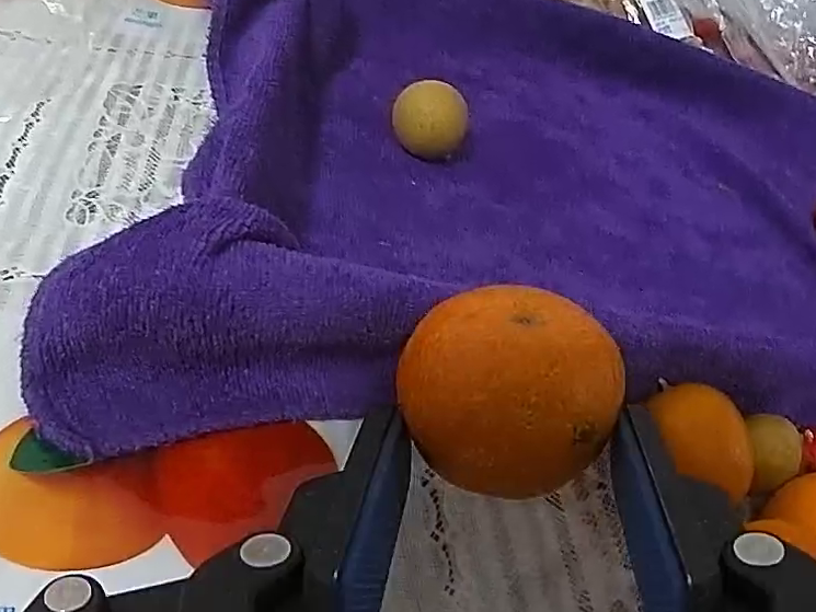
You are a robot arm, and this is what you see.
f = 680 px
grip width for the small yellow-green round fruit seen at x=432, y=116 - 26 mm
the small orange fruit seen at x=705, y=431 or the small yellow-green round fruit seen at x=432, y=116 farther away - the small yellow-green round fruit
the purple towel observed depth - 280 mm
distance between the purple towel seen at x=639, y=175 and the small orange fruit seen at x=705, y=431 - 146 mm
